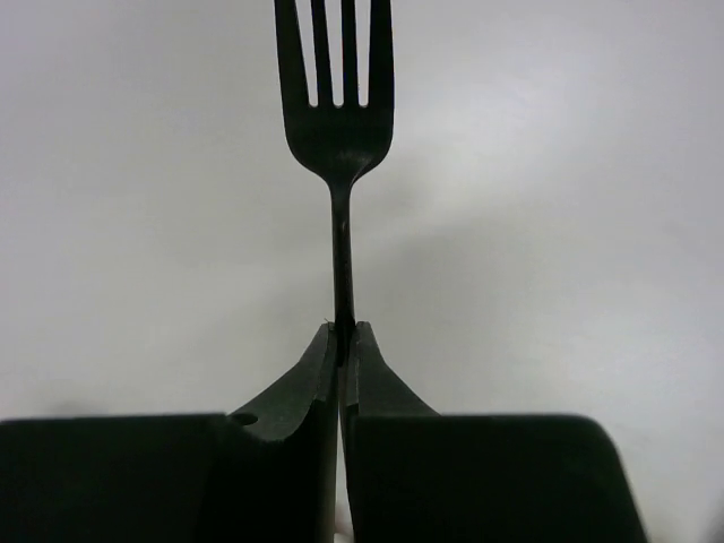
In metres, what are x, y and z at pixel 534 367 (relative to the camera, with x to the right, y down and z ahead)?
(0.107, 0.058, 0.279)

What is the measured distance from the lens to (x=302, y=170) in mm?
284

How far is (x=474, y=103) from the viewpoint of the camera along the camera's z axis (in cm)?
26.3

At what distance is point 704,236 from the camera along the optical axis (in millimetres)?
255

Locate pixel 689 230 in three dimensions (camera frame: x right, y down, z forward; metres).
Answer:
(0.188, -0.026, 0.255)

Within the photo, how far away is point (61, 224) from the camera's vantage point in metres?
0.314

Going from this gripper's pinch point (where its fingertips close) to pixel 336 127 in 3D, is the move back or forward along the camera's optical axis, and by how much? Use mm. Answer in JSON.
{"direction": "back", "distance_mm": 22}

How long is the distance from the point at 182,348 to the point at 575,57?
31.1cm

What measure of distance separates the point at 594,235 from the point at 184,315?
270 mm

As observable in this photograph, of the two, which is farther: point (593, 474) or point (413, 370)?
point (413, 370)

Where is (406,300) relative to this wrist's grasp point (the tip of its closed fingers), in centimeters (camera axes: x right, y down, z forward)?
(3.2, -0.3, 13.6)

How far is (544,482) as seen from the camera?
30 millimetres

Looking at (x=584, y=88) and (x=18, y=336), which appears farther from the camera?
(x=18, y=336)

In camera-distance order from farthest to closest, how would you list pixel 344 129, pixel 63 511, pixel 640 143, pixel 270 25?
pixel 270 25 > pixel 640 143 > pixel 344 129 > pixel 63 511

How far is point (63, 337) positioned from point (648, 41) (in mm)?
428

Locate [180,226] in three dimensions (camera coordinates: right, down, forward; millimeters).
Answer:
(-124, -32, 301)

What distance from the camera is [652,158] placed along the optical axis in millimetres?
253

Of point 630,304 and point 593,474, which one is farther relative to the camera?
point 630,304

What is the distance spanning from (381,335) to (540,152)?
0.148 meters

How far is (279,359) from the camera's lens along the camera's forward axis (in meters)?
0.304

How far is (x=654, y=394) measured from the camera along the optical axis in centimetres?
27.1

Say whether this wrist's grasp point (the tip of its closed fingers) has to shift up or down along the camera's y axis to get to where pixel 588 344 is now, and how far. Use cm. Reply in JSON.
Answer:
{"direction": "down", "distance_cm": 2.4}

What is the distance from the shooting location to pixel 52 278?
322 millimetres

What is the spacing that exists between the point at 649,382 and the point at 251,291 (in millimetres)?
258

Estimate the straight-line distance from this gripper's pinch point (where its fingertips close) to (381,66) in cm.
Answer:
8.3

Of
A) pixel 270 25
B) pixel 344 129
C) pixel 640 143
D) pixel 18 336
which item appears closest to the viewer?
pixel 344 129

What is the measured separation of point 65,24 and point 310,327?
0.848 feet
